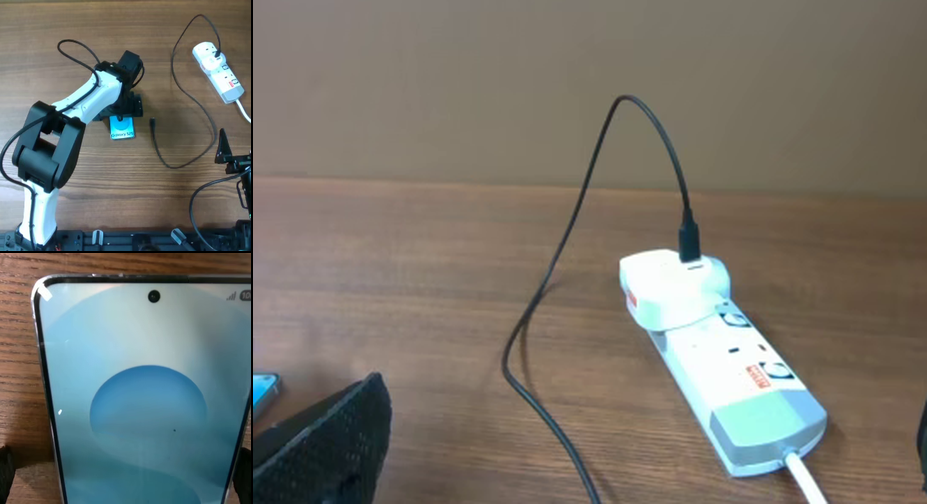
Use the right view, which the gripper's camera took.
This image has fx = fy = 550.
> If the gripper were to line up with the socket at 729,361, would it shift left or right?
right
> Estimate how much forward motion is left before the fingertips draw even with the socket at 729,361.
20.0 cm
